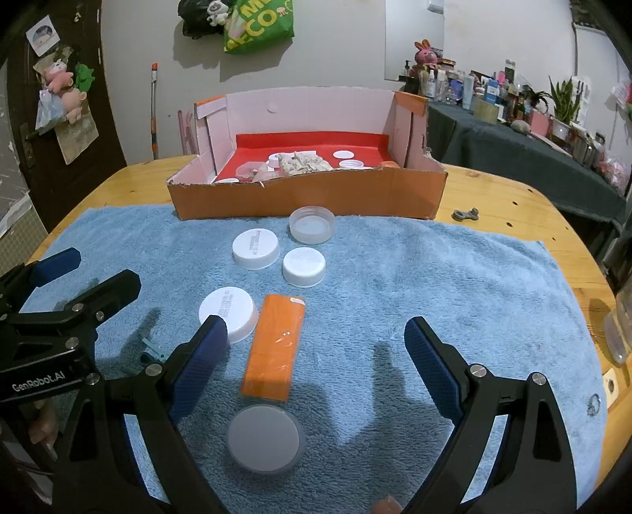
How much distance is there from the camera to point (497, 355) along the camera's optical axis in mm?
117

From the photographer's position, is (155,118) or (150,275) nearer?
(150,275)

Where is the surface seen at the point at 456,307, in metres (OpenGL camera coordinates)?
(0.100, -0.037, -0.148)

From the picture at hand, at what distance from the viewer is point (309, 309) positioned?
155 millimetres

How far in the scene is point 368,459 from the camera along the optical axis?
0.283ft

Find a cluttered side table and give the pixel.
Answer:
(514,138)

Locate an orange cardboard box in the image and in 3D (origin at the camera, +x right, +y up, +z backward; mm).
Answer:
(308, 194), at (-4, 51, -204)

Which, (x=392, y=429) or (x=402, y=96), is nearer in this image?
(x=392, y=429)

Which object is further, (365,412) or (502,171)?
(502,171)

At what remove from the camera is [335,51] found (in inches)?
32.35

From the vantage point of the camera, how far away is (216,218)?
0.231 m

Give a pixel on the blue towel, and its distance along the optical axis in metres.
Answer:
(415, 277), 0.169 metres

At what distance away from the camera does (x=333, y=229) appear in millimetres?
201

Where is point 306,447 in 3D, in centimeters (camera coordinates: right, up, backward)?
(-0.4, -9.4, -9.2)

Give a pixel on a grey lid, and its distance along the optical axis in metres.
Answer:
(266, 438), 0.087 metres

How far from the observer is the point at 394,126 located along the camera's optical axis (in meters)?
0.333

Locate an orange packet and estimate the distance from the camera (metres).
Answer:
(275, 352), 0.127 metres

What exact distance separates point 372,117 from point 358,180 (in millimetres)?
210

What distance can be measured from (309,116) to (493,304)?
13.50 inches

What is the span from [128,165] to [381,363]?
193.4cm

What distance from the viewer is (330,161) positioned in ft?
1.065

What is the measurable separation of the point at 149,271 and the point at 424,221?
0.844 ft

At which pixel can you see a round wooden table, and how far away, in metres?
(506, 202), 0.267 metres
